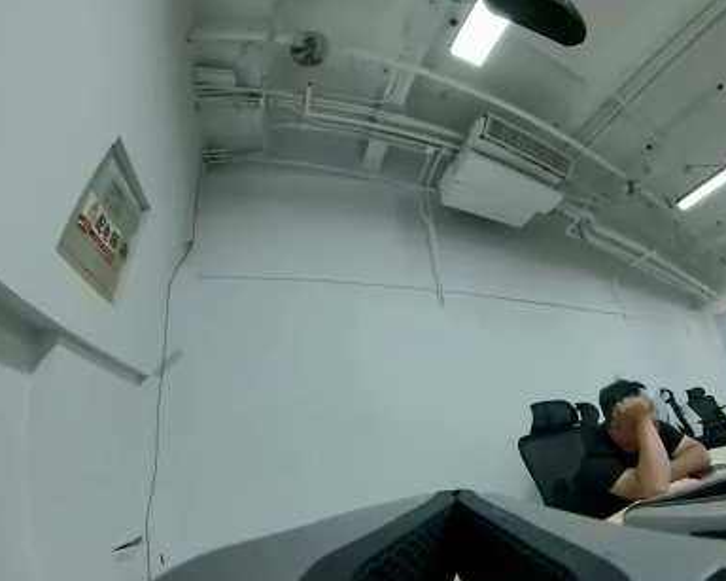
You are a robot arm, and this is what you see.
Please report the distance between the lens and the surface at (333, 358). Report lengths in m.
Somewhere near 1.6 meters.
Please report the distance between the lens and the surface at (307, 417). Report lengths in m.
Somewhere near 1.4 meters.
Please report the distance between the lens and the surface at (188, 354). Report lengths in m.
Somewhere near 1.5 meters.
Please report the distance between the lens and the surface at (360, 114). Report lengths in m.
Somewhere near 1.9 meters.
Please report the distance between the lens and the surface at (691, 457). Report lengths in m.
Somewhere near 0.4 meters.
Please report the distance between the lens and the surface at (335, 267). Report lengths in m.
Somewhere near 1.9 meters.
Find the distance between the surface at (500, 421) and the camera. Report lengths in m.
Around 1.6 meters.
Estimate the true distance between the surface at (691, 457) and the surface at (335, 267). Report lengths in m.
Somewhere around 2.0 meters.
